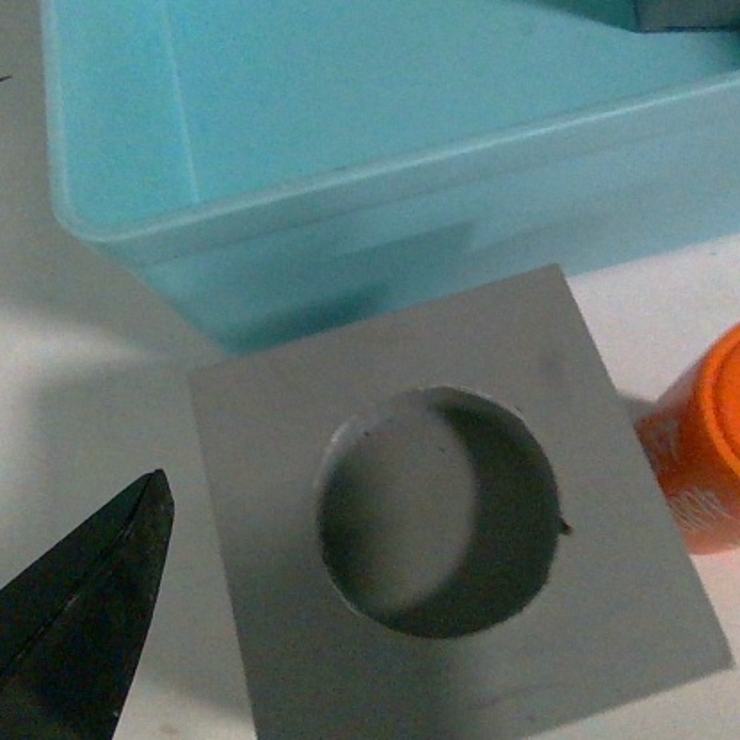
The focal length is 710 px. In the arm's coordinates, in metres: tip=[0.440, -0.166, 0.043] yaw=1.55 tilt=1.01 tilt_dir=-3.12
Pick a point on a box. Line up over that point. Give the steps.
Box: at (335, 111)
Going straight down, the gripper lands at: (433, 550)
Error right in the picture ~ -0.034 m
Error up in the picture ~ 0.181 m
Picture right, in the arm's axes = (cos(yaw), sin(yaw)) = (cos(1.55), sin(1.55)) = (0.021, 1.000)
Picture up, in the arm's axes = (-sin(yaw), cos(yaw)) = (-1.000, 0.021)
Move = error right * picture right + error up * picture up = -0.034 * (0.021, 1.000) + 0.181 * (-1.000, 0.021) = (-0.182, -0.030) m
New position = tip + move = (0.440, -0.166) + (-0.182, -0.030) = (0.258, -0.196) m
Distance to move = sqrt((-0.182)**2 + (-0.030)**2) = 0.184 m
Lined up already (within 0.02 m)? 0.184 >= 0.02, so no
